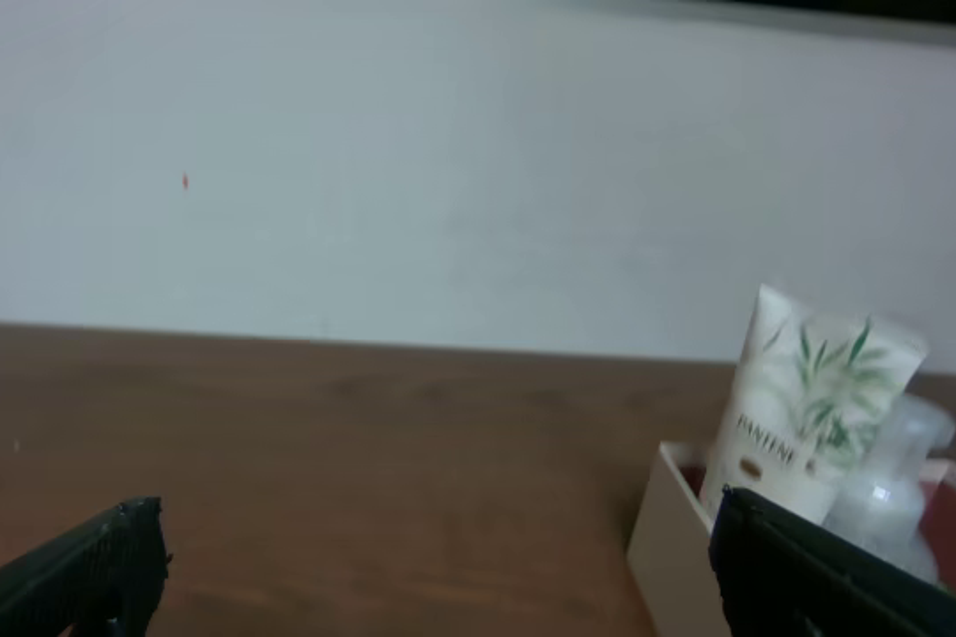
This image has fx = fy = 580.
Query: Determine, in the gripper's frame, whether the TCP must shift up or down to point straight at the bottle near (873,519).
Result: down
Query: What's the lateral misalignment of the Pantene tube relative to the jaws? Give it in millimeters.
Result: 172 right
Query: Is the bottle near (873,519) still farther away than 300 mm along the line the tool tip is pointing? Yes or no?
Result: No.
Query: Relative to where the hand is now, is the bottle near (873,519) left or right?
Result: right
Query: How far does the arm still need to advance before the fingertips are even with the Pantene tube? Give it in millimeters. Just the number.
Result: 141
